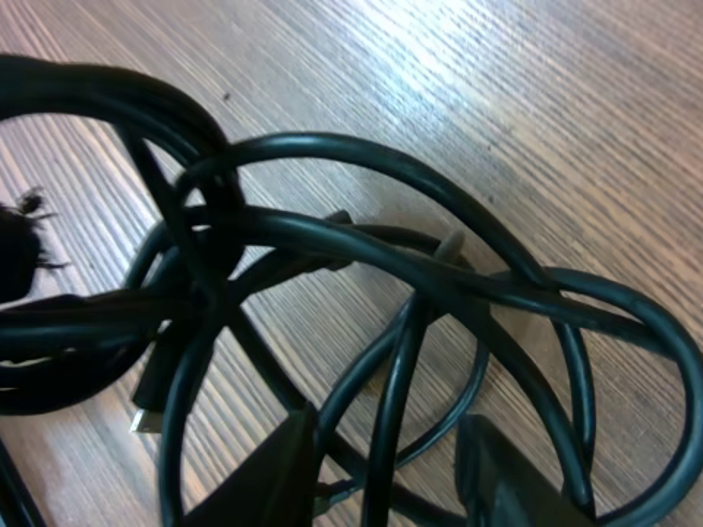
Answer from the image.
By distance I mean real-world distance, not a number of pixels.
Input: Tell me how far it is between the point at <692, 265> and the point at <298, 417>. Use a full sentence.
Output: The distance of the point at <692, 265> from the point at <298, 417> is about 14 centimeters.
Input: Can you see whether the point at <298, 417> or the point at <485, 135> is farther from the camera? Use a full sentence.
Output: Between the point at <298, 417> and the point at <485, 135>, the one lying at greater depth is the point at <485, 135>.
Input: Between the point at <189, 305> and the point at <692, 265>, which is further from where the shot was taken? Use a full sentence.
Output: From the camera's viewpoint, the farther of the point at <692, 265> and the point at <189, 305> is the point at <692, 265>.
